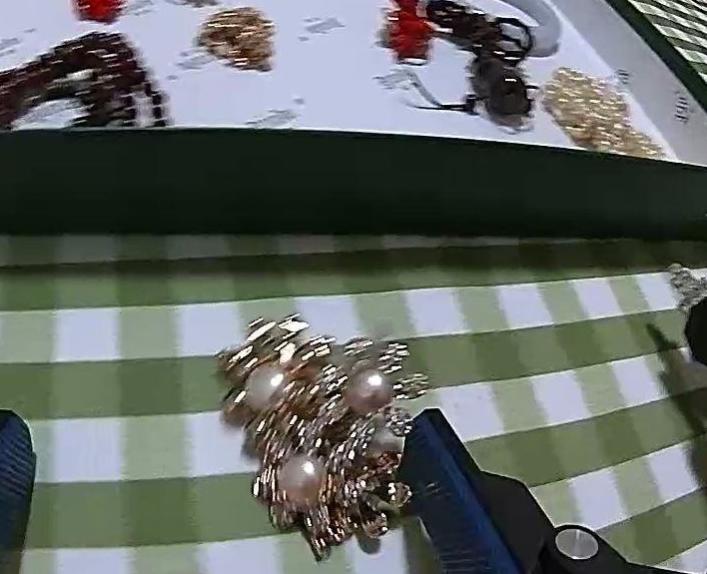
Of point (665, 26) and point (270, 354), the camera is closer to point (270, 354).
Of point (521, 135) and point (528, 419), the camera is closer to point (528, 419).
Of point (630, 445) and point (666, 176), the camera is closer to point (630, 445).
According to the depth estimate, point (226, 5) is 23 centimeters from the camera.
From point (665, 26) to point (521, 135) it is 25 centimeters.
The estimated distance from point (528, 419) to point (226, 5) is 19 centimeters.
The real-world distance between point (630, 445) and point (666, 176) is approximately 8 centimeters.
